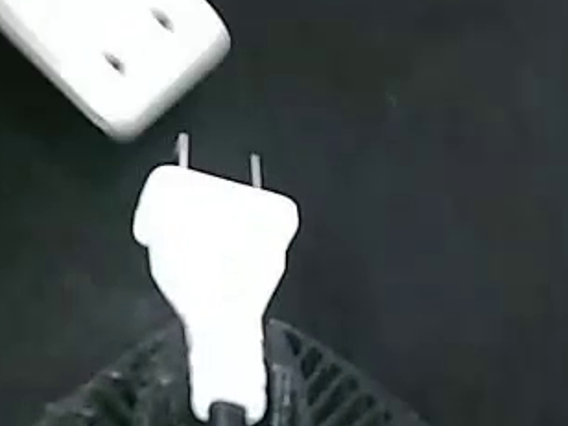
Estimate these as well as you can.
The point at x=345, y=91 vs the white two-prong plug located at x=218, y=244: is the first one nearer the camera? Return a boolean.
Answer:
False
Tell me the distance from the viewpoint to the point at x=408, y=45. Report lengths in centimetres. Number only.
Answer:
18.8
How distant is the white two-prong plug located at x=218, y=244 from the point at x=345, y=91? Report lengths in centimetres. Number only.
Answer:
7.4
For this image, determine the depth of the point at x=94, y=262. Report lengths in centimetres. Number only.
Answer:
17.3
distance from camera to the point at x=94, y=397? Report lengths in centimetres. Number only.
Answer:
11.0
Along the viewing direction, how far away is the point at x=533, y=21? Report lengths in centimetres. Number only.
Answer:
19.5
